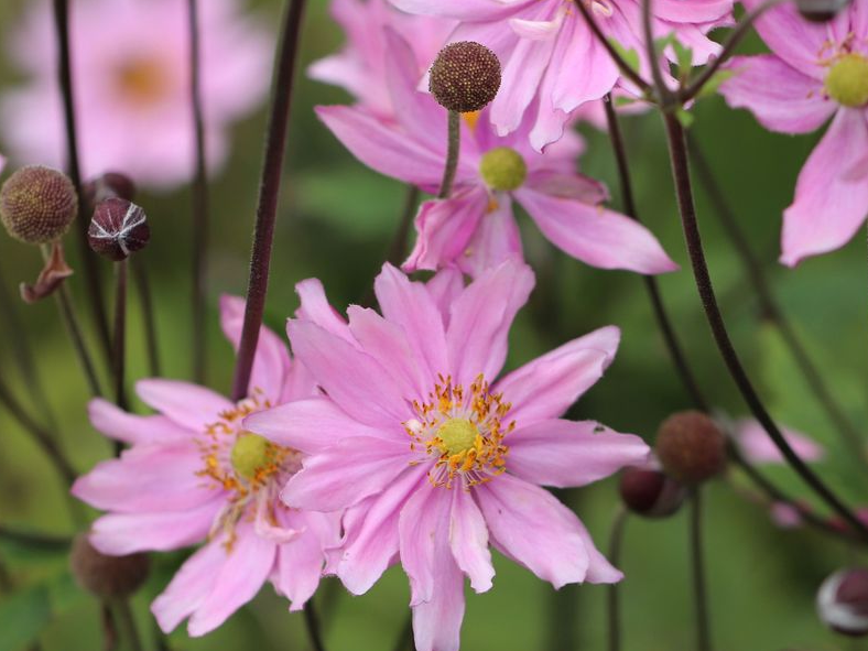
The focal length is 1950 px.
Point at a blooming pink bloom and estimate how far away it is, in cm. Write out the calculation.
Location: (445, 440)
Endpoints: (314, 281), (556, 586)
Span in the image = √((556 - 314)² + (586 - 281)²) = 389 px
True span ≈ 5.7 cm
Depth = focal length × true span / span in the image = 1950 × 5.7 / 389 = 28.6 cm
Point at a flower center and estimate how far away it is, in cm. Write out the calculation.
Location: (459, 433)
Endpoints: (452, 379), (466, 486)
Span in the image = √((466 - 452)² + (486 - 379)²) = 108 px
True span ≈ 1.6 cm
Depth = focal length × true span / span in the image = 1950 × 1.6 / 108 = 28.9 cm
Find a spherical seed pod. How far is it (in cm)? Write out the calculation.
Location: (107, 570)
Endpoints: (68, 559), (144, 579)
Span in the image = √((144 - 68)² + (579 - 559)²) = 79 px
True span ≈ 1.2 cm
Depth = focal length × true span / span in the image = 1950 × 1.2 / 79 = 29.6 cm
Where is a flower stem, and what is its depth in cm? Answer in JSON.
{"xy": [277, 140], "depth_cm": 29.1}
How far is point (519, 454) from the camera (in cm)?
29.0
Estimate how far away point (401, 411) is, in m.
0.289
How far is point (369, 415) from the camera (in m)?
0.285
